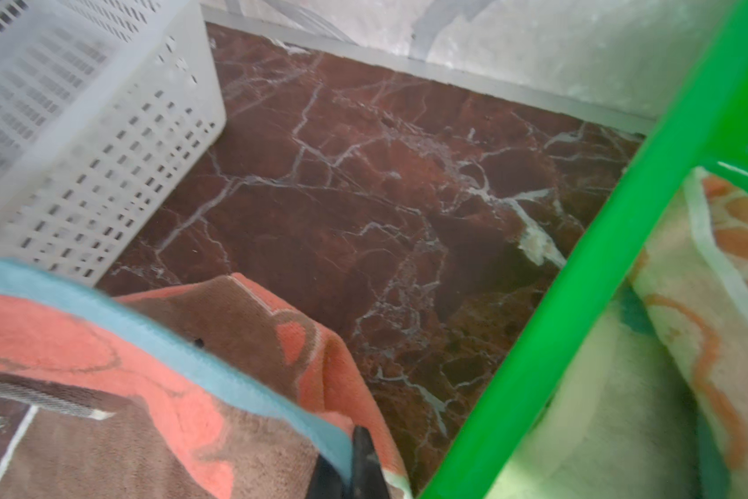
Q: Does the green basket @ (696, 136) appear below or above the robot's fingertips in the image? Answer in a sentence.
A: The green basket @ (696, 136) appears above the robot's fingertips in the image.
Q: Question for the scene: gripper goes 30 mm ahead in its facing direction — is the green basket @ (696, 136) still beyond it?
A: yes
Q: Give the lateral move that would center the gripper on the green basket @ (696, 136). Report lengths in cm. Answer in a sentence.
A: The lateral move that lines the hand up with the green basket @ (696, 136) is 12.7 cm to the right.
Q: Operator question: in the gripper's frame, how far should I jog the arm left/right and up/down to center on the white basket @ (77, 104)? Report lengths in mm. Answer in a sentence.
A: To line the gripper up with the white basket @ (77, 104) in its own frame, it should move 120 mm to the left and 89 mm up.
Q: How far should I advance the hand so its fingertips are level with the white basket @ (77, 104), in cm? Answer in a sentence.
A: Along where the gripper points, the separation between its tips and the white basket @ (77, 104) is 9.4 cm.
